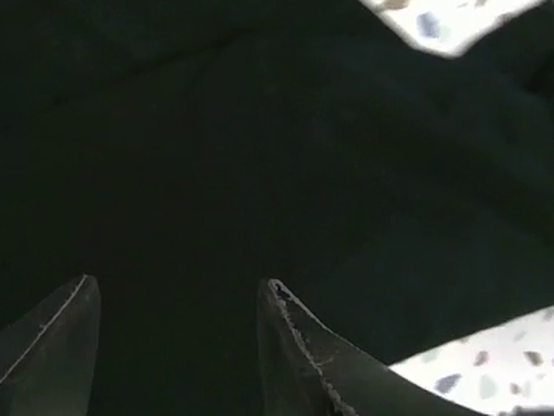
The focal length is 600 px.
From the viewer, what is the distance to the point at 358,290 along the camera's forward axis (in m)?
0.287

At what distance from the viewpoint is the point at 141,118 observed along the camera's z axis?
0.797 feet

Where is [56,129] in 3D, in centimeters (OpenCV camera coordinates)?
(-8.7, -3.1, 22.7)

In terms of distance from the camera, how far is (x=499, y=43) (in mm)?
353

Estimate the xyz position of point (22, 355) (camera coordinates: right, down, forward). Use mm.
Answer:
(-40, 23, 91)

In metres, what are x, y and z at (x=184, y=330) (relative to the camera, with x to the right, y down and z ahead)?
(-0.041, 0.054, 0.261)

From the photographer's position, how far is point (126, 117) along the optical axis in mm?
240

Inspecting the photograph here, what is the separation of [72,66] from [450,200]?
0.186 m

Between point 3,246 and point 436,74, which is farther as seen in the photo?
point 436,74

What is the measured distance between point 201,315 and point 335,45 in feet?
0.463

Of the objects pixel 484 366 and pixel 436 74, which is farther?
pixel 484 366

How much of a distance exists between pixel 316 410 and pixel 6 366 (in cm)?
4.7

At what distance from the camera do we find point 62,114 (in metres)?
0.228

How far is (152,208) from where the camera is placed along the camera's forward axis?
0.248 m

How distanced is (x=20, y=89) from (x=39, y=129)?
0.017 meters

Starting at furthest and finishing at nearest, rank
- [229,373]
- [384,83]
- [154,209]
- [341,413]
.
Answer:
[384,83] > [229,373] > [154,209] > [341,413]

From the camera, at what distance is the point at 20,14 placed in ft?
0.720

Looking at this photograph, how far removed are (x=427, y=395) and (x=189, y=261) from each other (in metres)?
0.180

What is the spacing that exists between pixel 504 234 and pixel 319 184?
0.343 feet

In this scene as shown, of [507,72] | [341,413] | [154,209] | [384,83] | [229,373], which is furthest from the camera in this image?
[507,72]

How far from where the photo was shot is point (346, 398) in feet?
0.267

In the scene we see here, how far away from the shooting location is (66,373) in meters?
0.109
